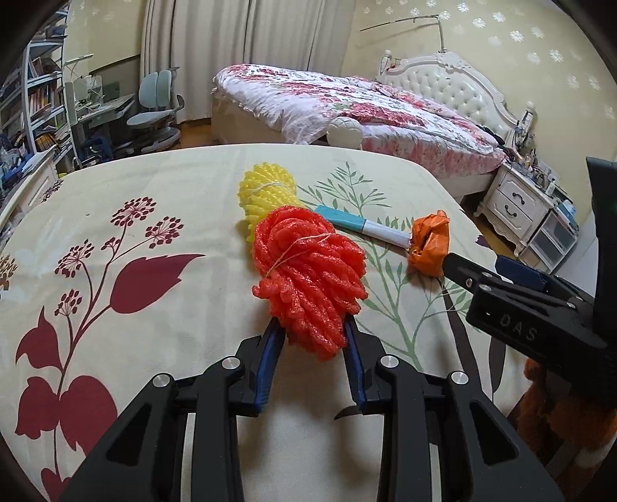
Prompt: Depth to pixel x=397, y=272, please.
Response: 7.5 inches

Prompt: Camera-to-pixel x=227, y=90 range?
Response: 41.3 inches

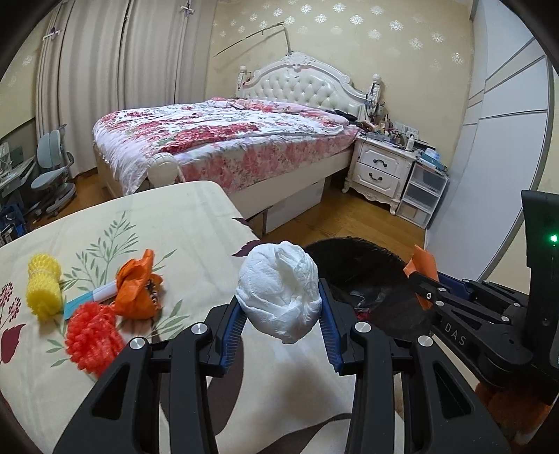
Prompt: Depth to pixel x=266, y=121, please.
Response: 40.9 inches

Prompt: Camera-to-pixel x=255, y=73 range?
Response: 85.8 inches

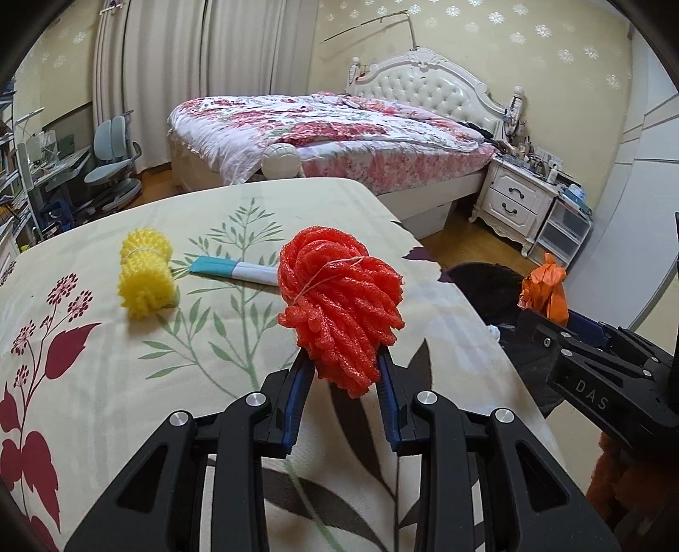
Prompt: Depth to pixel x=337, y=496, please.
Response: 4.2 inches

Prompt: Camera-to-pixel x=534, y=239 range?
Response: 56.5 inches

